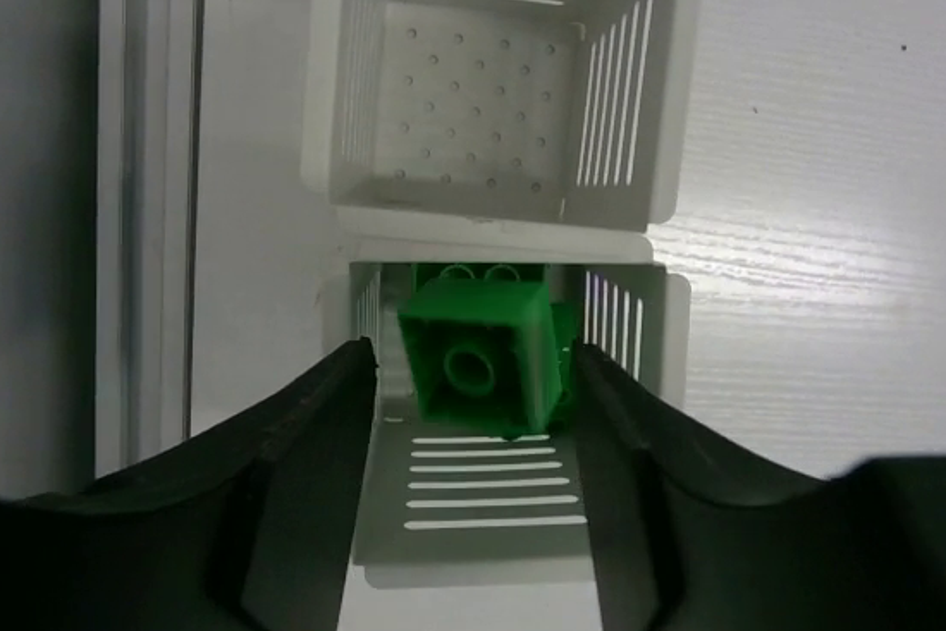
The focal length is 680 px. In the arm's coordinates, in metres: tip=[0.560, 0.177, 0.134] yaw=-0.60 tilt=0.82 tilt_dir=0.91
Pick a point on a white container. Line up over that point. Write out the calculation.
White container: pixel (503, 14)
Where the gripper would land: (460, 304)
Gap right in the picture ≈ 0.016 m
Gap up in the picture ≈ 0.108 m
Picture right, in the arm's axes = (cos(yaw), sin(yaw)) = (cos(-0.60), sin(-0.60)) = (0.825, -0.565)
Picture up, in the arm's axes = (-sin(yaw), cos(yaw)) = (0.565, 0.825)
Move = gap right * picture right + gap up * picture up = 0.016 * (0.825, -0.565) + 0.108 * (0.565, 0.825) = (0.074, 0.080) m
Target = tip + move = (0.560, 0.177) + (0.074, 0.080) = (0.634, 0.257) m
Length of the move = sqrt(0.074^2 + 0.080^2) = 0.109 m
Lined up already (within 0.02 m)? 0.109 >= 0.02, so no
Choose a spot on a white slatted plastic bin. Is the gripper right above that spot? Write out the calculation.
White slatted plastic bin: pixel (461, 508)
Where the gripper would land: (460, 304)
Gap right in the picture ≈ -0.002 m
Gap up in the picture ≈ -0.049 m
Picture right, in the arm's axes = (cos(yaw), sin(yaw)) = (cos(-0.60), sin(-0.60)) = (0.825, -0.565)
Picture up, in the arm's axes = (-sin(yaw), cos(yaw)) = (0.565, 0.825)
Move = gap right * picture right + gap up * picture up = -0.002 * (0.825, -0.565) + (-0.049) * (0.565, 0.825) = (-0.029, -0.039) m
Target = tip + move = (0.560, 0.177) + (-0.029, -0.039) = (0.531, 0.138) m
Length of the move = sqrt((-0.029)^2 + (-0.039)^2) = 0.049 m
Lined up (within 0.02 m)? 0.049 >= 0.02, so no
